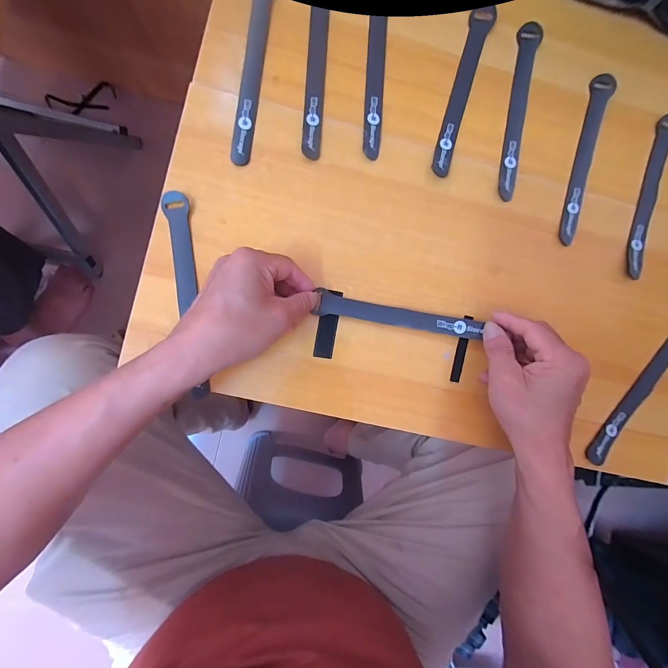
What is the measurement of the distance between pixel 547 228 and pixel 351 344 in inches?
9.94

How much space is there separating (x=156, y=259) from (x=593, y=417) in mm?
498

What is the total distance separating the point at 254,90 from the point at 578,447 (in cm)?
50.9

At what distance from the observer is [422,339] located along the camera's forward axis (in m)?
0.314

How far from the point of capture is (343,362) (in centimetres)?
30.6

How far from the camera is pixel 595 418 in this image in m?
0.332

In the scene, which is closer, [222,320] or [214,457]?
[222,320]

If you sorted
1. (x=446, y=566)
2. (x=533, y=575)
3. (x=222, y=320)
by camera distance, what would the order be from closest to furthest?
(x=222, y=320), (x=533, y=575), (x=446, y=566)

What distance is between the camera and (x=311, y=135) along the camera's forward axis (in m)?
0.307

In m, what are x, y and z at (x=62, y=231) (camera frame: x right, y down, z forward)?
(-0.579, -0.219, 0.639)

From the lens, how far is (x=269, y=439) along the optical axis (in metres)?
0.765

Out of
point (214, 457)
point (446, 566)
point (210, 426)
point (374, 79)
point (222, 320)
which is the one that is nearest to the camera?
point (222, 320)

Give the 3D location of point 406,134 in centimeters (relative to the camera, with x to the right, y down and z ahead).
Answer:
(7.7, -21.1, 31.8)

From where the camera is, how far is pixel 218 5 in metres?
0.303

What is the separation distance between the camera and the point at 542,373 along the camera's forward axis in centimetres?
24.9

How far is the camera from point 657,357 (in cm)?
33.6

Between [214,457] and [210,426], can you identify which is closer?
[210,426]

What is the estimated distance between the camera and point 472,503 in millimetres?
365

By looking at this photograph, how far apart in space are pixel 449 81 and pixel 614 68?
189mm

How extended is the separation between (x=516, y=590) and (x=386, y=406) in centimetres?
21.6

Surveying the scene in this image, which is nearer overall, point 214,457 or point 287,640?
point 287,640

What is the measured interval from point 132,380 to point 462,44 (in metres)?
0.459

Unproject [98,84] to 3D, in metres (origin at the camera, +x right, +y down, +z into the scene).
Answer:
(-0.605, -0.641, 0.768)
